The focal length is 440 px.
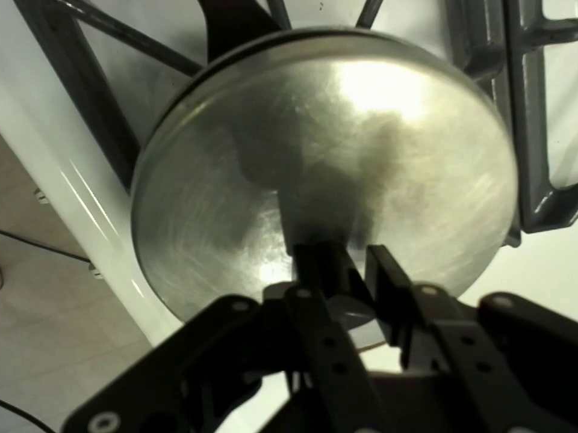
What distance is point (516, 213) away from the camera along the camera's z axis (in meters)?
0.30

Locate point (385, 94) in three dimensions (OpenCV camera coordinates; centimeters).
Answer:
(2.9, -3.7, 13.5)

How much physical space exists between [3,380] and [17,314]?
338 millimetres

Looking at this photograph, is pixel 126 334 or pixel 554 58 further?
pixel 126 334

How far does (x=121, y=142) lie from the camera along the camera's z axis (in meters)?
0.25

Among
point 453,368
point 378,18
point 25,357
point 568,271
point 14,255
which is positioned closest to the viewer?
point 453,368

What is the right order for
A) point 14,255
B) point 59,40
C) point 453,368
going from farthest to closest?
point 14,255, point 59,40, point 453,368

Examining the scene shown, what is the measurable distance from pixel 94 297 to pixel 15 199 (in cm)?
40.5

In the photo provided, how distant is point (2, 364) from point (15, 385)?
0.11 metres

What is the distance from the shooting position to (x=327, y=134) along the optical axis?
141mm

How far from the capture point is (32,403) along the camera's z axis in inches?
64.84

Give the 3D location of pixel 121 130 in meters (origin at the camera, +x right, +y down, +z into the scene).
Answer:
(-0.095, -0.049, 0.246)

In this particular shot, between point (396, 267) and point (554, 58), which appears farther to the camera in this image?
point (554, 58)

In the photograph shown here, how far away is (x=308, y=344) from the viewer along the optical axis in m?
0.10

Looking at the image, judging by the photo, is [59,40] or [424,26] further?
[424,26]

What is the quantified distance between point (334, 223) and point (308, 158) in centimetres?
2.9

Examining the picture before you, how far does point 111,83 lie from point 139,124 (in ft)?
0.09

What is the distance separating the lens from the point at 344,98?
13.4cm

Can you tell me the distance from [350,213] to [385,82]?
4.7 centimetres

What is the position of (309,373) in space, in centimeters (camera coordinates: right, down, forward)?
(0.4, 3.1, 8.9)

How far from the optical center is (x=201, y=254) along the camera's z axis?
165 mm

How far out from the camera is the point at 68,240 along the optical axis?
4.361ft

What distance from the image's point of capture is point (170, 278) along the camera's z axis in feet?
0.56
